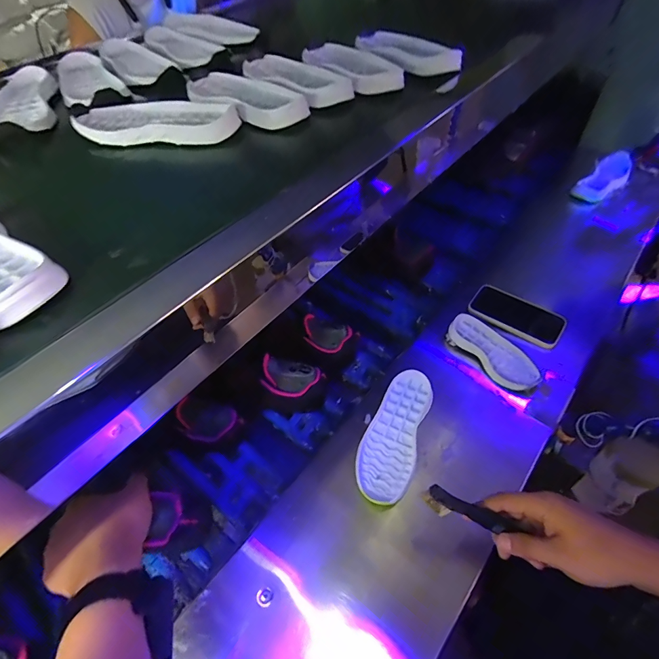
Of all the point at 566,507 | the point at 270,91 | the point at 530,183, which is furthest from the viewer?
the point at 530,183

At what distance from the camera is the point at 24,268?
306mm

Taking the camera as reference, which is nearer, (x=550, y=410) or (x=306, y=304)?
(x=550, y=410)

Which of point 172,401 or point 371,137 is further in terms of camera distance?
point 172,401

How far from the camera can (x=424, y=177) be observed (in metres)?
1.13

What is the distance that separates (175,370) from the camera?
0.70 meters

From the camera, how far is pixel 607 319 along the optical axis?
93.4cm

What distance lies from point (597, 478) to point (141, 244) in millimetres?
772

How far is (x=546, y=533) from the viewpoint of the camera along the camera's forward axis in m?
0.38

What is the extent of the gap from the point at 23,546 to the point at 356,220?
948mm

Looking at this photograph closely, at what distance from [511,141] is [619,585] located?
92.7cm

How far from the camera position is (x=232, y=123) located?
18.14 inches

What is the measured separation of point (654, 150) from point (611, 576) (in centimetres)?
60.0

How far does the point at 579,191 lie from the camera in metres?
0.88

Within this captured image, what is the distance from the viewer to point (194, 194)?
0.55 m

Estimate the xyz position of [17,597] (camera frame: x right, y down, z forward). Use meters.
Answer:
(-0.407, 0.350, 0.499)

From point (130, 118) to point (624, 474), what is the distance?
32.67 inches

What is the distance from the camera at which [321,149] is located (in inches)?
20.23

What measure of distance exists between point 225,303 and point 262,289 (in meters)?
0.13

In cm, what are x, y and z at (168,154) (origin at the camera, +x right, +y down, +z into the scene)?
(-20.1, -21.9, 47.8)

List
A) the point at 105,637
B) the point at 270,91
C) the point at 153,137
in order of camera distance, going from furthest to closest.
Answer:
the point at 270,91 → the point at 153,137 → the point at 105,637

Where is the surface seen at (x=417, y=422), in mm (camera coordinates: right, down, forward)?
(128, 136, 559)

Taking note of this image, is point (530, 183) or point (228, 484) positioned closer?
point (228, 484)
